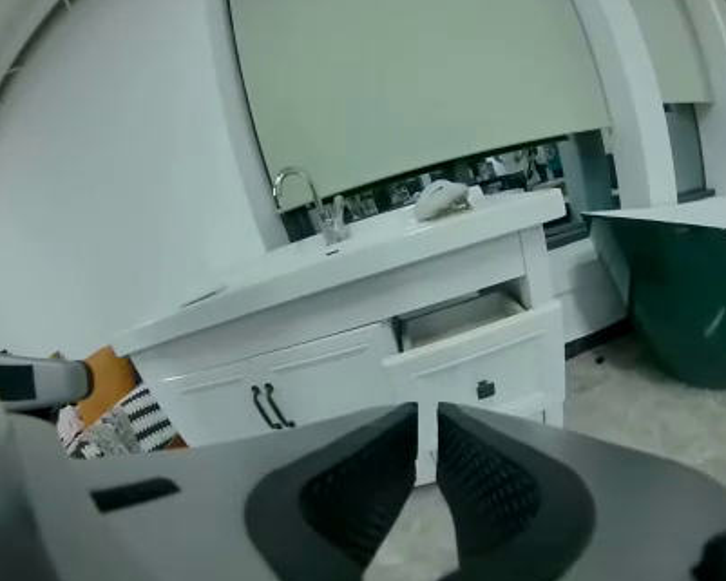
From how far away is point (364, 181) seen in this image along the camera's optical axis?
1.077 metres

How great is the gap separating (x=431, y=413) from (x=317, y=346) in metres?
0.250

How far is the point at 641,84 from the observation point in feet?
1.940

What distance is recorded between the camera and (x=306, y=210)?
4.267 ft

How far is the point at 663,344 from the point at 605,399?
290 mm

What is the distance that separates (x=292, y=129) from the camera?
103.7 cm

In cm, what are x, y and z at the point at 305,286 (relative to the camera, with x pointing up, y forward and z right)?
(0.6, 47.0, -9.8)

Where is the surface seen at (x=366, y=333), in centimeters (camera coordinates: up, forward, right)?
(-8.3, 52.4, 0.6)

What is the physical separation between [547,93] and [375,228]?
98.6 centimetres

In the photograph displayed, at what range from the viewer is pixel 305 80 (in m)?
0.965

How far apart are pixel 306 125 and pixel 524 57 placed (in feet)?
3.238

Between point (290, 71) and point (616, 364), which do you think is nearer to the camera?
point (616, 364)

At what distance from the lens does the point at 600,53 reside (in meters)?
0.673

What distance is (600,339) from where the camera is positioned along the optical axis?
929mm

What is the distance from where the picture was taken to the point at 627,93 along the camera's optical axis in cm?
64.5

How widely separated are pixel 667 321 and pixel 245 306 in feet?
3.706

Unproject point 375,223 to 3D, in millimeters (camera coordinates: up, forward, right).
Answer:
(236, 949, 41)

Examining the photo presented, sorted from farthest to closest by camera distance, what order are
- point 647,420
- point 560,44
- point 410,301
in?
point 560,44
point 647,420
point 410,301

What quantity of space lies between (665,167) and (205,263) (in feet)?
6.627

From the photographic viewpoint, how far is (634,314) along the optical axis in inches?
25.92

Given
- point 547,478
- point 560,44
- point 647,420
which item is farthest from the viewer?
point 560,44

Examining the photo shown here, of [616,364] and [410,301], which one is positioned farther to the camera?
[616,364]

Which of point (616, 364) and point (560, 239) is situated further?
point (560, 239)
